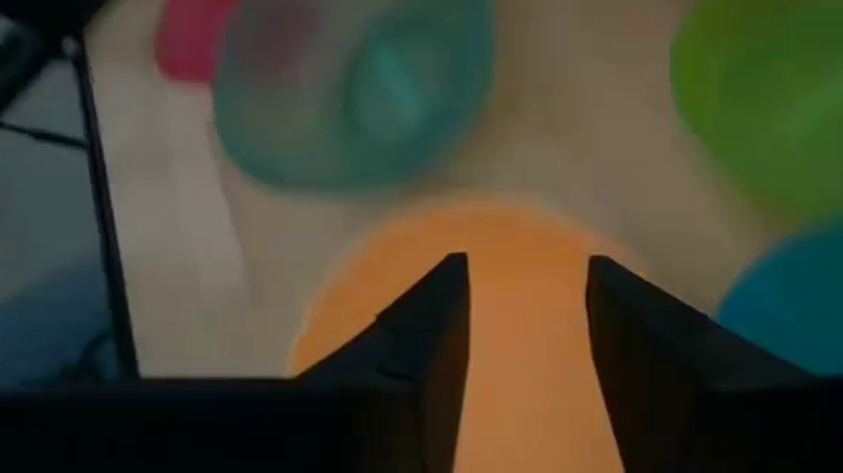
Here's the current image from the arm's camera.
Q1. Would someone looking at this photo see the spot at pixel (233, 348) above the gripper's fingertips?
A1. No.

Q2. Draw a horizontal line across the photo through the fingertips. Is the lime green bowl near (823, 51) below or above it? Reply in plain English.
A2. In the photo, the lime green bowl near (823, 51) is above the fingertips.

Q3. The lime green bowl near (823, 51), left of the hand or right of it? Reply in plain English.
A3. Relative to my fingers, the lime green bowl near (823, 51) is on my right.

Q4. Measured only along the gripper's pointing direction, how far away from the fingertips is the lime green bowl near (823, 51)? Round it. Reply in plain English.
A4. Only counting the approach direction, the lime green bowl near (823, 51) is forward of the fingertip plane by 5in.

